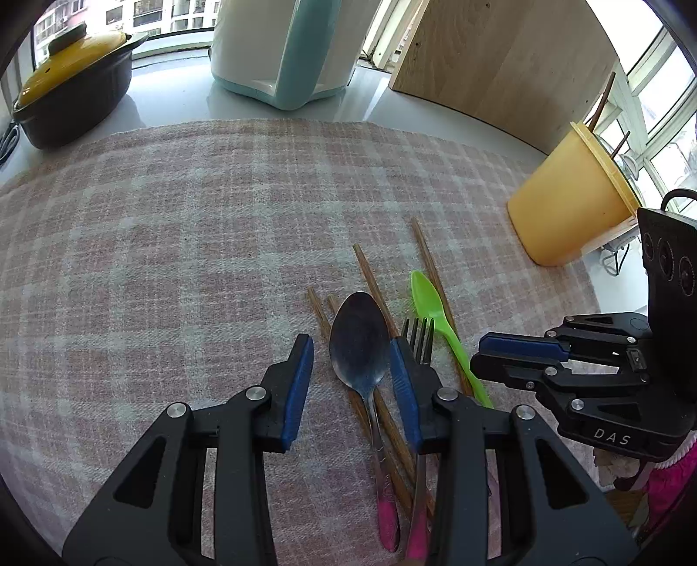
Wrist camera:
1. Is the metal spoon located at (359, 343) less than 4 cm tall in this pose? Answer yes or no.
yes
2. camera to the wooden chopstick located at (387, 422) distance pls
around 13.3 cm
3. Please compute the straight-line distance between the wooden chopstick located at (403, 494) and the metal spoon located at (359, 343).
around 9.7 cm
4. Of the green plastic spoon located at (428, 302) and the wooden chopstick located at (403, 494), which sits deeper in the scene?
the green plastic spoon
